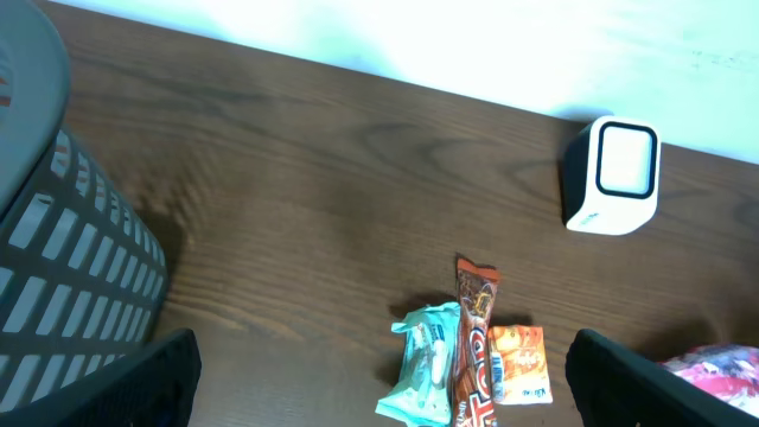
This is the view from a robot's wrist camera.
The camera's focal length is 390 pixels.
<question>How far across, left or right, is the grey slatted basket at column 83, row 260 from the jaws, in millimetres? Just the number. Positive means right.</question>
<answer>-178</answer>
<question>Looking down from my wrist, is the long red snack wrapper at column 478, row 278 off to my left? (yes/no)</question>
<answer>no</answer>
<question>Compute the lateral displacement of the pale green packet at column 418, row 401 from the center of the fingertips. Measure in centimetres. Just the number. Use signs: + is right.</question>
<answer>3.3</answer>
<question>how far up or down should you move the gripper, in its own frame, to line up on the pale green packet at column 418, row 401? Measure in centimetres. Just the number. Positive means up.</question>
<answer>-23.5</answer>
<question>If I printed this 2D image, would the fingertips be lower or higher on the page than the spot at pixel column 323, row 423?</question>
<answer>higher</answer>
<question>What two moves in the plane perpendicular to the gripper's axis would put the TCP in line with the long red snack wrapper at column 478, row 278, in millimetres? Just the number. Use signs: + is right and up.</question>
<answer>(109, -184)</answer>
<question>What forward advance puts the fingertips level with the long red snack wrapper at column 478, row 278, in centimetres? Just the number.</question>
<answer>28.9</answer>
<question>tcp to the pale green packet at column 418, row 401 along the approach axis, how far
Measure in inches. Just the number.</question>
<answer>6.6</answer>
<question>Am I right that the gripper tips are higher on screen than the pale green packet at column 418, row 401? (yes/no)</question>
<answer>yes</answer>
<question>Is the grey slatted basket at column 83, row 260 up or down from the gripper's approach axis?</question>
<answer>down</answer>
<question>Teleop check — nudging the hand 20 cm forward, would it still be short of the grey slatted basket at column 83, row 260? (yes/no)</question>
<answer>no</answer>
